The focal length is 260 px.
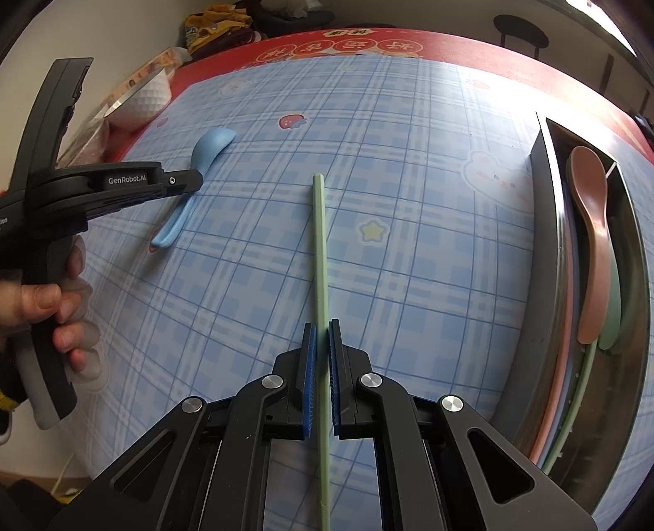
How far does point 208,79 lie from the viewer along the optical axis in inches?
13.77

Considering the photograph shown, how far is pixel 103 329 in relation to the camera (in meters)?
0.160

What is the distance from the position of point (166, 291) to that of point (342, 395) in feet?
0.494

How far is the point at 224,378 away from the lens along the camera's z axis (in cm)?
12.7

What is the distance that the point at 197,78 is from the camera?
37.9 centimetres

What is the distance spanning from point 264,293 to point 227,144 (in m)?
0.166

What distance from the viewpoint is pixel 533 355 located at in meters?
0.082

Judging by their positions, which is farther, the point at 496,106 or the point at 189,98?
the point at 189,98

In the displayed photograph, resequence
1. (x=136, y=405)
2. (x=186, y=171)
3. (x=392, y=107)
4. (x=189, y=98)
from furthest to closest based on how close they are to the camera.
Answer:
(x=189, y=98) → (x=392, y=107) → (x=186, y=171) → (x=136, y=405)

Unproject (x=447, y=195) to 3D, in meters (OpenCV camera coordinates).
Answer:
(0.078, -0.045, 0.148)

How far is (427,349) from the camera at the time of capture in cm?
11.5

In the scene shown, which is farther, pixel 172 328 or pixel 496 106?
pixel 496 106

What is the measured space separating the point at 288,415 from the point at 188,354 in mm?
104

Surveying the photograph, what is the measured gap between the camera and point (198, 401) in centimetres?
6.2

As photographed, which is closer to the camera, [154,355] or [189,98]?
[154,355]

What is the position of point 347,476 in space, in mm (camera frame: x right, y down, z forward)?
(11, 103, 94)

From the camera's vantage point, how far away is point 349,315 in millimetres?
130

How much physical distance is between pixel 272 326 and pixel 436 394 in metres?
0.094

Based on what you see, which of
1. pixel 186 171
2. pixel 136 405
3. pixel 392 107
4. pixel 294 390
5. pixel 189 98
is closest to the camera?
pixel 294 390

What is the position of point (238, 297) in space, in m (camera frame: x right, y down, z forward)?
(-0.053, 0.019, 0.147)

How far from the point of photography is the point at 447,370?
0.355ft

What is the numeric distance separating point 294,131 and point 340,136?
4.5cm

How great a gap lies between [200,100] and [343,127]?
27.4 centimetres
